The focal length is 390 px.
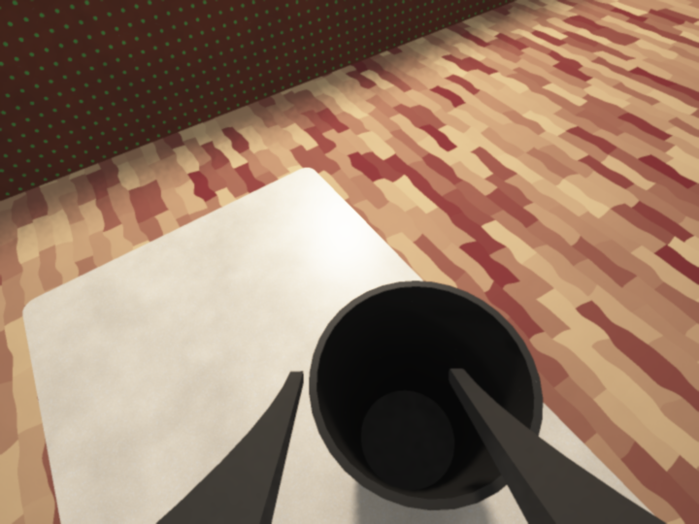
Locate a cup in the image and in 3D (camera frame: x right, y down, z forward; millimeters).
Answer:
(412,395), at (39, 82, 241)

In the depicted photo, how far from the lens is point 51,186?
0.388 m

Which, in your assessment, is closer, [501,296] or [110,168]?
[501,296]

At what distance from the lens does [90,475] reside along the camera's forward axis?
0.753 ft

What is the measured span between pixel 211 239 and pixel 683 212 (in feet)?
1.280

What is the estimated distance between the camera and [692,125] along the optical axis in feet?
1.247

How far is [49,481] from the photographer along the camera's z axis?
0.754 feet

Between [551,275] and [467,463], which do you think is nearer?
[467,463]

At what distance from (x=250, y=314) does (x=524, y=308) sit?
197 mm

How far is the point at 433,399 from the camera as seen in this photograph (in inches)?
9.32

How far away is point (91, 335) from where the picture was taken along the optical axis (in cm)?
28.5

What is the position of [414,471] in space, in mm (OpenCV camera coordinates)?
(36, 116, 217)

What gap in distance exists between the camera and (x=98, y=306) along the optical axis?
0.984ft

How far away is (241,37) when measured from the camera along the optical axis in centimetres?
51.6

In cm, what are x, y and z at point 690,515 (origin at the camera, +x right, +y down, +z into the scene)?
(17.5, 13.0, 20.1)

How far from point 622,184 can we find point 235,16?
48.0cm

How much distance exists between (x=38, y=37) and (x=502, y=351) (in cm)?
53.5

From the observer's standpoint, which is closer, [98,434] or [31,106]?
[98,434]
